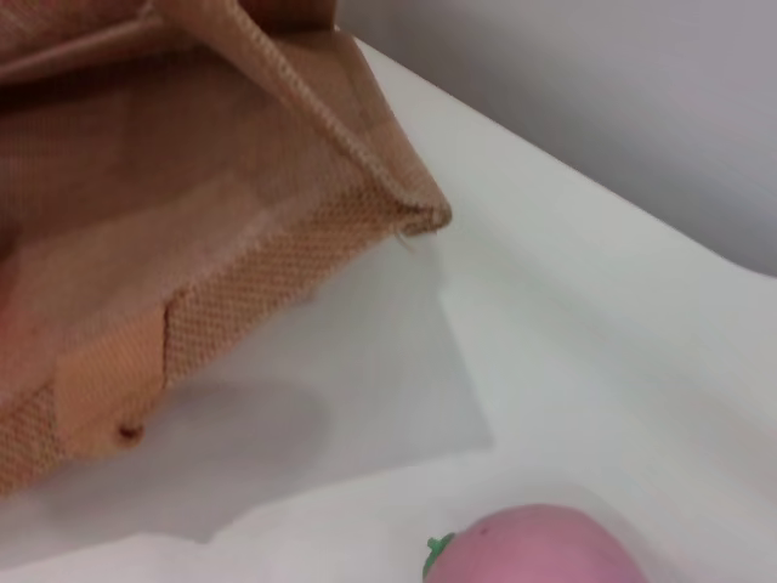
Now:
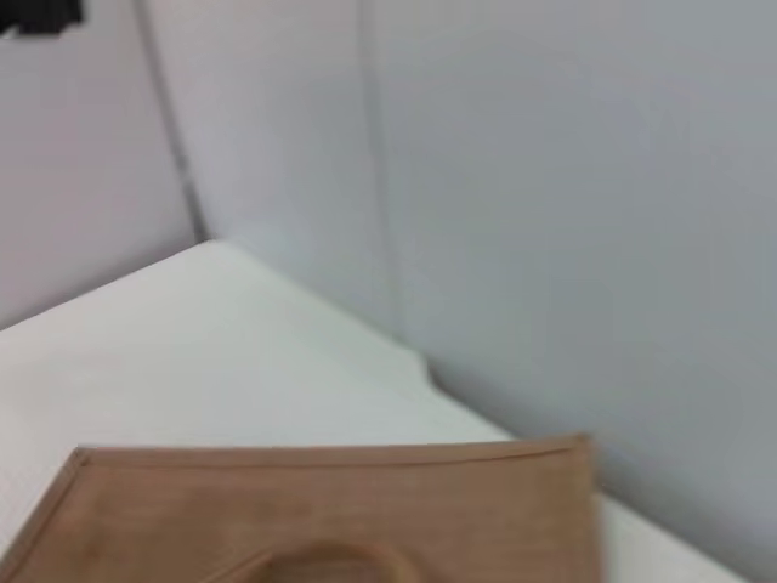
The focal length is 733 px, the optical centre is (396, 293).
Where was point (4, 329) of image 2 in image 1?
out of view
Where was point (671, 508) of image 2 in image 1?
[555, 119]
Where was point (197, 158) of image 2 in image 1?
out of view
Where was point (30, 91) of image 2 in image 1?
out of view
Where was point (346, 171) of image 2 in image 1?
out of view
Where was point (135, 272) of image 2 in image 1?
out of view
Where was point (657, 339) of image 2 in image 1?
out of view
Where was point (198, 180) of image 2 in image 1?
out of view
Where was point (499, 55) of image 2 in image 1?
out of view
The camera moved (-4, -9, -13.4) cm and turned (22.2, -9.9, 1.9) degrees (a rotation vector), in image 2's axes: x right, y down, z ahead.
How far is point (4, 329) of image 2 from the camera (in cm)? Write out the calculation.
Same point in image 1: out of view, so can't triangulate
Depth by eye ≈ 81.2 cm
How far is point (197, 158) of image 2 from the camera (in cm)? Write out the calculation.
Same point in image 1: out of view, so can't triangulate
Depth by eye ≈ 85.9 cm
